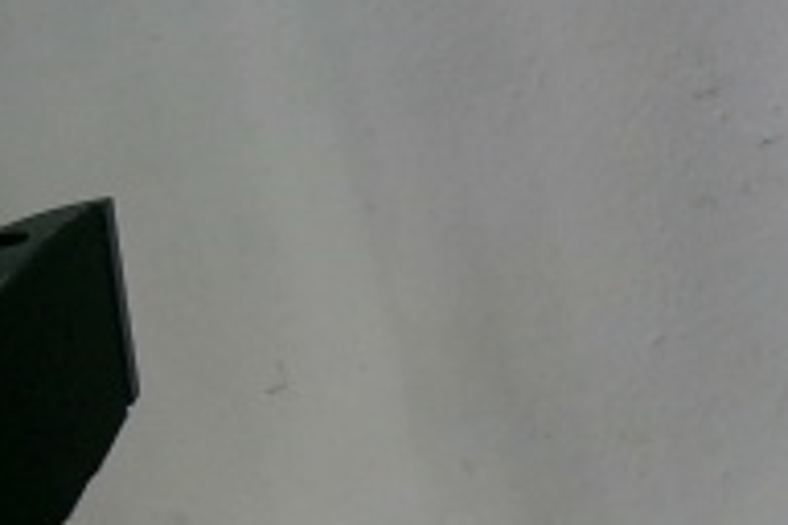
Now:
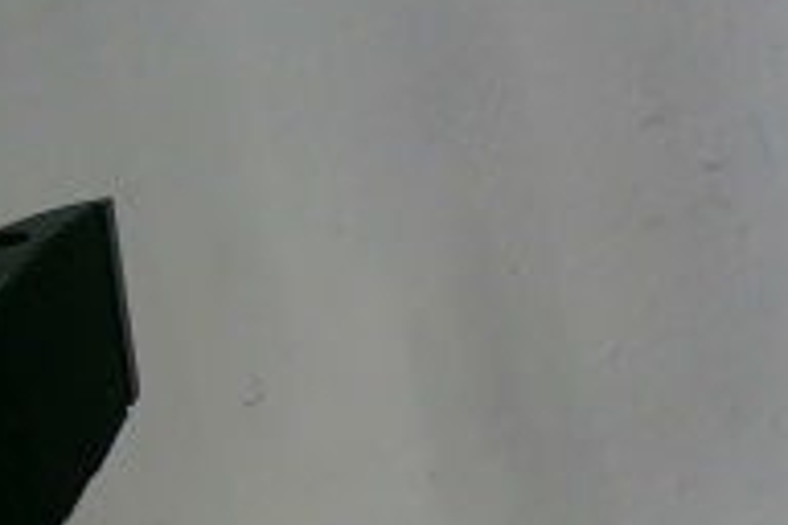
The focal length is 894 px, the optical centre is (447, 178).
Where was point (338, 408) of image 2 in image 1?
[367, 395]
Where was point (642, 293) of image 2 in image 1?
[690, 276]
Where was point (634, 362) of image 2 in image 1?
[680, 349]
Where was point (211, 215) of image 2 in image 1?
[233, 190]
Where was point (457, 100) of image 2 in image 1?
[498, 69]
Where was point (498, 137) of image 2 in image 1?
[541, 109]
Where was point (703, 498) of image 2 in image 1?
[749, 490]
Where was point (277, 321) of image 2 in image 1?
[303, 304]
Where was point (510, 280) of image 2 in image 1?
[552, 262]
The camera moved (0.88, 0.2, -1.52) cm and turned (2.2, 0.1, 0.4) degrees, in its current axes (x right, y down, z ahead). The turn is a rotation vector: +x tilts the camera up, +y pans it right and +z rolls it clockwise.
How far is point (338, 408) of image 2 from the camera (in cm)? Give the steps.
Same point in image 1: (367, 395)
Lens distortion: small
Corrected for the turn = (367, 395) rotated by (-2.2, -0.1, -0.4) degrees = (366, 432)
Parallax in x = 366 − 338 = 28 px
Pixels from centre = 366 − 447 = -81 px
Depth = (focal length × move right − pixels from centre × move ahead) / parallax = (894 × 0.88 − (-81) × (-1.52)) / 28 = (786.72 − 123.12) / 28 = 663.6 / 28 = 23.7 cm
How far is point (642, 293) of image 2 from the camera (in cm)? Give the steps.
Same point in image 1: (690, 276)
Lens distortion: small
Corrected for the turn = (690, 276) rotated by (-2.2, -0.1, -0.4) degrees = (690, 309)
Parallax in x = 690 − 642 = 48 px
Pixels from centre = 690 − 447 = 243 px
Depth = (focal length × move right − pixels from centre × move ahead) / parallax = (894 × 0.88 − 243 × (-1.52)) / 48 = (786.72 − (-369.36)) / 48 = 1156.08 / 48 = 24.1 cm
